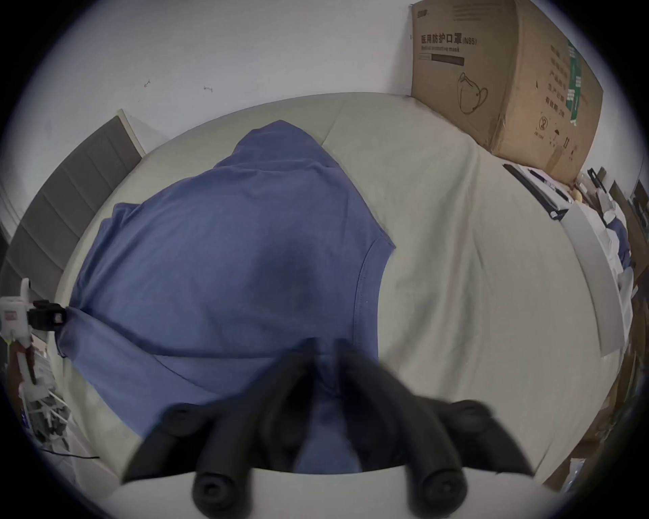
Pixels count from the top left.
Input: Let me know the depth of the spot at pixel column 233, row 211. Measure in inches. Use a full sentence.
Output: The distance between the lens and the spot at pixel column 233, row 211 is 8.6 inches.
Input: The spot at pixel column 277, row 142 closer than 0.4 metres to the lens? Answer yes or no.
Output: Yes
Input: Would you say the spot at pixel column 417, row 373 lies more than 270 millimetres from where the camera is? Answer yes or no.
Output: No
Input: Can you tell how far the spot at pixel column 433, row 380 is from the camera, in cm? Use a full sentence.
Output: The spot at pixel column 433, row 380 is at a depth of 10.7 centimetres.
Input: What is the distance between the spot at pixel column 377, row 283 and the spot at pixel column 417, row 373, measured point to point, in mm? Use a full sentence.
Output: From the spot at pixel column 377, row 283 to the spot at pixel column 417, row 373 it is 77 millimetres.
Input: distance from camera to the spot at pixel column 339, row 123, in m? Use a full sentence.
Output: From where the picture was taken, the spot at pixel column 339, row 123 is about 0.358 metres away.
